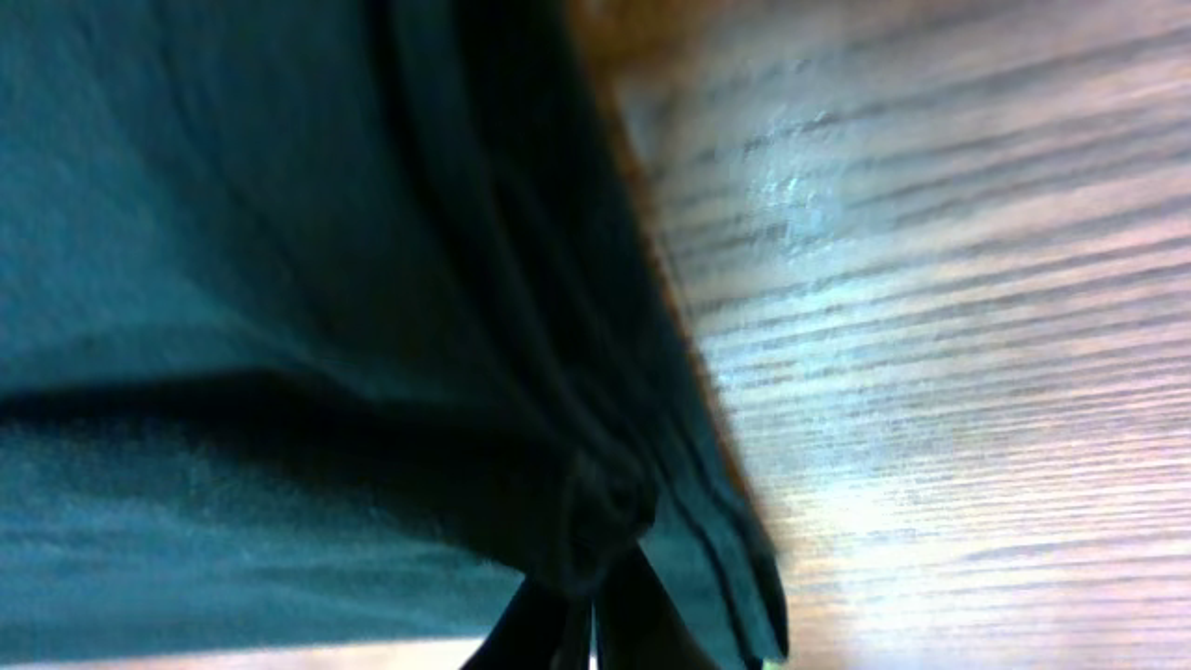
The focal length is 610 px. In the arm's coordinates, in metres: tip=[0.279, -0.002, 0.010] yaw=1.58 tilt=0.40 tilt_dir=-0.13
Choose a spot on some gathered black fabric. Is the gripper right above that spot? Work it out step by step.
Gathered black fabric: at (354, 412)
Where the gripper would land: (593, 490)
Offset right in the picture ~ -0.037 m
Offset up in the picture ~ 0.017 m
Picture right, in the arm's axes = (cos(yaw), sin(yaw)) = (cos(1.58), sin(1.58)) = (-0.009, 1.000)
Picture up, in the arm's axes = (-sin(yaw), cos(yaw)) = (-1.000, -0.009)
Move = offset right * picture right + offset up * picture up = -0.037 * (-0.009, 1.000) + 0.017 * (-1.000, -0.009) = (-0.017, -0.037) m
Target = tip + move = (0.279, -0.002) + (-0.017, -0.037) = (0.262, -0.039) m
Length of the move = sqrt((-0.017)**2 + (-0.037)**2) = 0.041 m
Lined up (within 0.02 m)? 0.041 >= 0.02, so no
